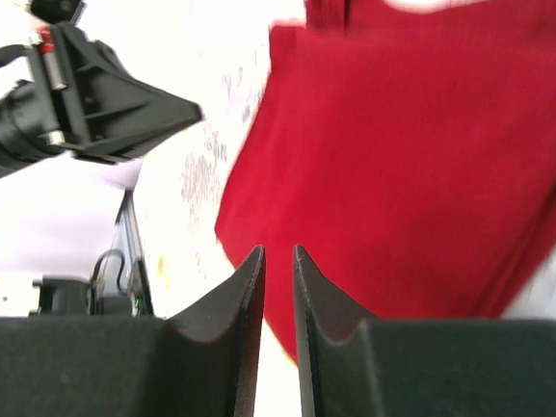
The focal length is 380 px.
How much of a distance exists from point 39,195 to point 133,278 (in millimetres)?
263

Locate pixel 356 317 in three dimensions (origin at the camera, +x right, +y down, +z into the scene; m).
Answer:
(0.016, 0.023, 0.079)

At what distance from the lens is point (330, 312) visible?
0.083 m

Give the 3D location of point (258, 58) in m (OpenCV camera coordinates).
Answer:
(-0.020, -0.155, 0.387)

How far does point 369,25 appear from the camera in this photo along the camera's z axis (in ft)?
0.827

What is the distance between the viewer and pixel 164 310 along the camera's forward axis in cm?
51.6

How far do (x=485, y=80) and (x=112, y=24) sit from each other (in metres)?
0.609

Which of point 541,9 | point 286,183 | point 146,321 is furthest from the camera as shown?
point 286,183

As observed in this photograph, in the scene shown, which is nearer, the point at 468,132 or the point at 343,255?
the point at 468,132

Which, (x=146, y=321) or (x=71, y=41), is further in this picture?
(x=71, y=41)

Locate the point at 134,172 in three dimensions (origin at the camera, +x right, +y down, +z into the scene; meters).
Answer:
(-0.289, -0.072, 0.763)

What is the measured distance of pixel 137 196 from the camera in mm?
728

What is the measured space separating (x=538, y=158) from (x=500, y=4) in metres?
0.081

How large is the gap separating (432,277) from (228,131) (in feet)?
0.999

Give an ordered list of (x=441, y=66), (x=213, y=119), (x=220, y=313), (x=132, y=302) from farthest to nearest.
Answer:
1. (x=132, y=302)
2. (x=213, y=119)
3. (x=441, y=66)
4. (x=220, y=313)

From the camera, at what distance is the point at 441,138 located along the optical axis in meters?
0.177

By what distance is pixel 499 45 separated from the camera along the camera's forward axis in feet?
0.533

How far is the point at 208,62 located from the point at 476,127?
1.378 ft

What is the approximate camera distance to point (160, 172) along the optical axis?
0.620 m

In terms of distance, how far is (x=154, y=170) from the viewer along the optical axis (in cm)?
65.5

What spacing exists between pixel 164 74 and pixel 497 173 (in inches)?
25.23

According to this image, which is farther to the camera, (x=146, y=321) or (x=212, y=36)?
(x=212, y=36)

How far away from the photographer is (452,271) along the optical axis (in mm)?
165
